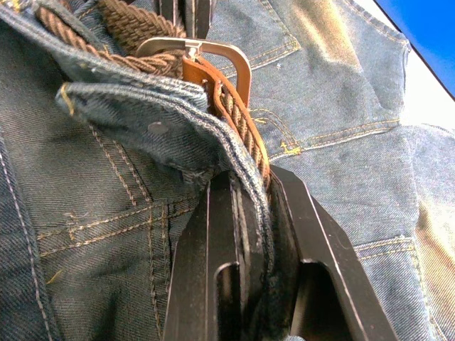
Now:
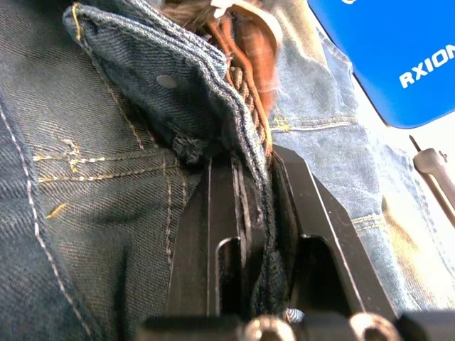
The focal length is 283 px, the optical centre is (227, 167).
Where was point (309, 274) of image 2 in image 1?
on the gripper
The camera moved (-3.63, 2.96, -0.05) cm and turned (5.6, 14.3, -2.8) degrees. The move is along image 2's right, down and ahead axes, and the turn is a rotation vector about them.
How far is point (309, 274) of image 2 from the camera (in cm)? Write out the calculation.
Match in image 1: it moves with the camera, so can't triangulate
Depth: about 6.0 cm
